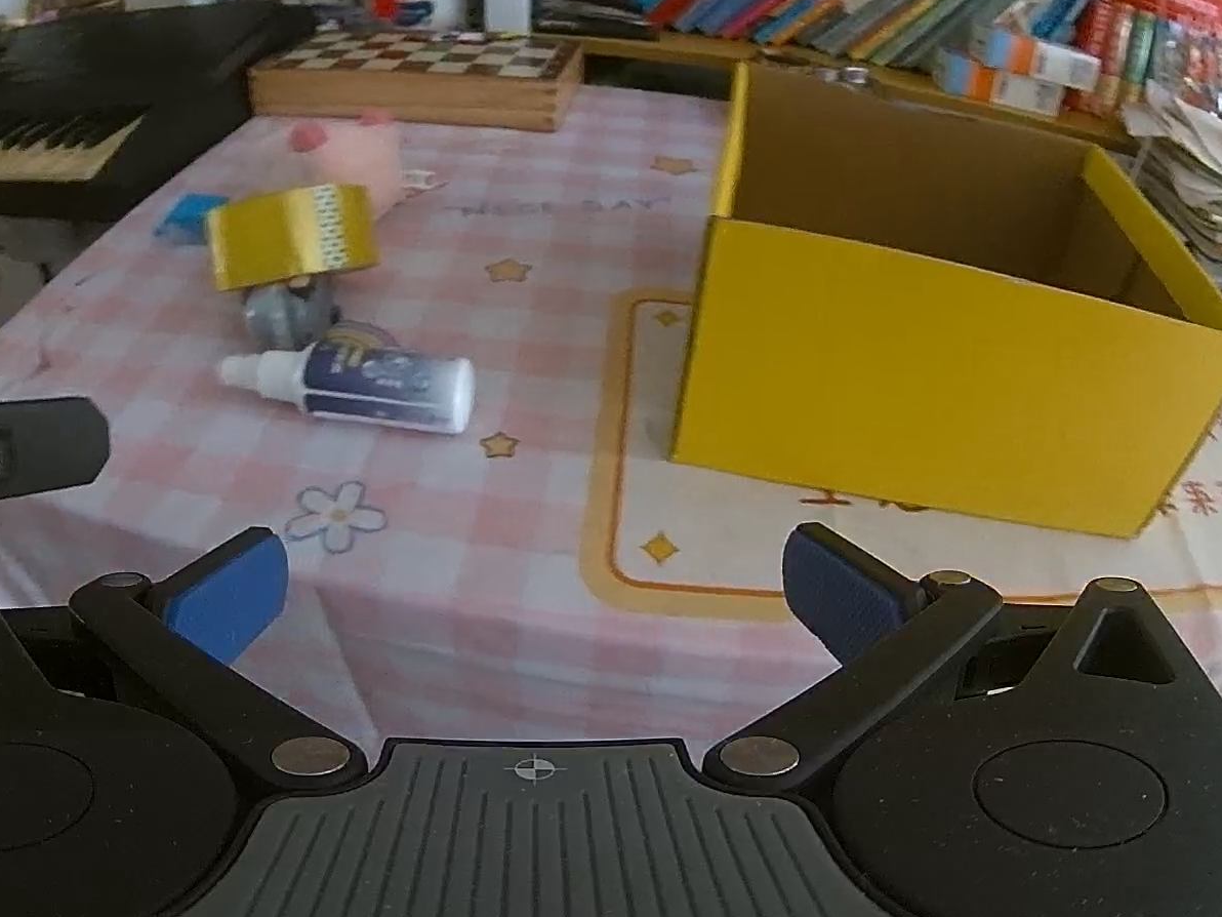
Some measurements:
If the cardboard box at pixel (947,312) were knocked straight sideways toward the closer of the photo's left and right edges, which edge would it head for, left or right? Answer: right
Which side edge, left or right, could the bottle at pixel (338,382) reach with the shorter sideways trip? Answer: left
